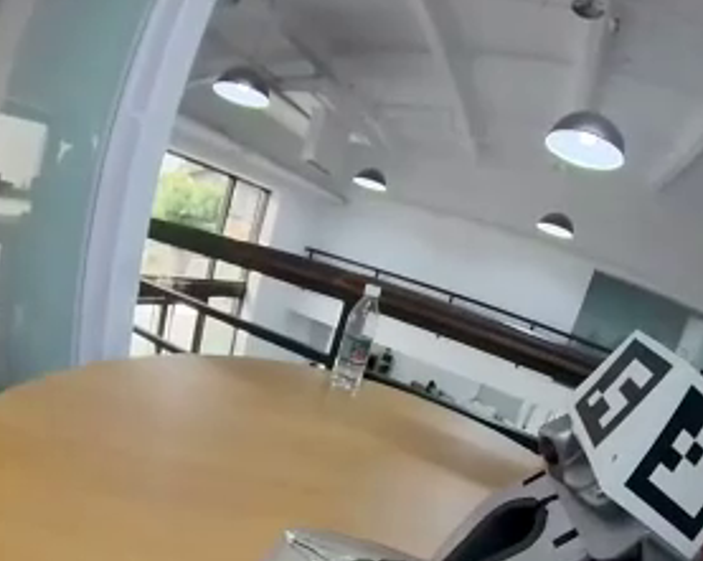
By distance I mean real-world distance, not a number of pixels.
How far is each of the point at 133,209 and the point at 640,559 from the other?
4.092ft

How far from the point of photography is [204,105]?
411.8 cm

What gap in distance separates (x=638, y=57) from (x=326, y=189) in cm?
442.3

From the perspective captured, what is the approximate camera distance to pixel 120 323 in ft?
3.553

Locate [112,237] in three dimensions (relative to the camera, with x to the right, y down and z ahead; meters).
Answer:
(-0.668, -0.145, 1.014)

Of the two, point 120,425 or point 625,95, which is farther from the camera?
point 625,95

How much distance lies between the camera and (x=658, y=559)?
105 millimetres

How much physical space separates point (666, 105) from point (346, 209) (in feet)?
15.603

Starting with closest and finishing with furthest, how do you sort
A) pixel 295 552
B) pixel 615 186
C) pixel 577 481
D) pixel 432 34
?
pixel 577 481
pixel 295 552
pixel 432 34
pixel 615 186

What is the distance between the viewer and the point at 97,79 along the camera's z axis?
0.984 m

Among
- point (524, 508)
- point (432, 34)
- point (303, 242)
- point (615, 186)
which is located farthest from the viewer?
point (303, 242)

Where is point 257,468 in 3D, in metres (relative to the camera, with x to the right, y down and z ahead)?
(-0.117, 0.223, 0.418)

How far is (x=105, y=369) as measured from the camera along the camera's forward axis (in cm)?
56.0

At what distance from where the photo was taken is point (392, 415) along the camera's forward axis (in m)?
0.708

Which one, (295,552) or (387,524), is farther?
(387,524)

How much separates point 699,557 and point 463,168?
6.226 meters

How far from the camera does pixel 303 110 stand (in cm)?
412.1

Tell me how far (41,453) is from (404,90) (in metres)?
5.081

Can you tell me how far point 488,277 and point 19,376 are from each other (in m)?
5.771

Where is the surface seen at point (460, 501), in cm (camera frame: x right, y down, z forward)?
(15.0, 29.8, 45.0)

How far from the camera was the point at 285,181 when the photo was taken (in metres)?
5.983

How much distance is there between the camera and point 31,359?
3.544 ft

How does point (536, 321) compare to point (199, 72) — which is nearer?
point (199, 72)
